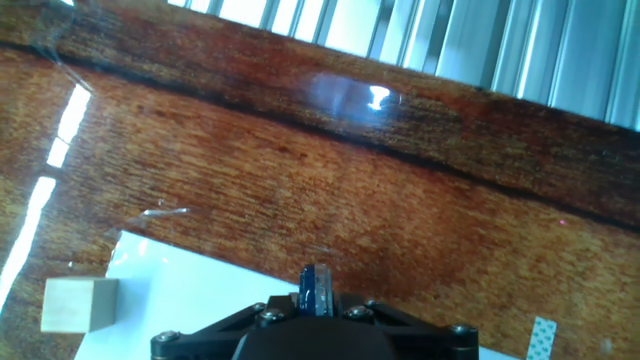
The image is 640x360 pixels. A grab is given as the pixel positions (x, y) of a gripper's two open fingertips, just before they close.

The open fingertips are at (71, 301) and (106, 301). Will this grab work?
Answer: No

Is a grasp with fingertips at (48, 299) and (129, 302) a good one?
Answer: Yes

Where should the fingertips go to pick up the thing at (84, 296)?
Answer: [[64, 344], [107, 258]]

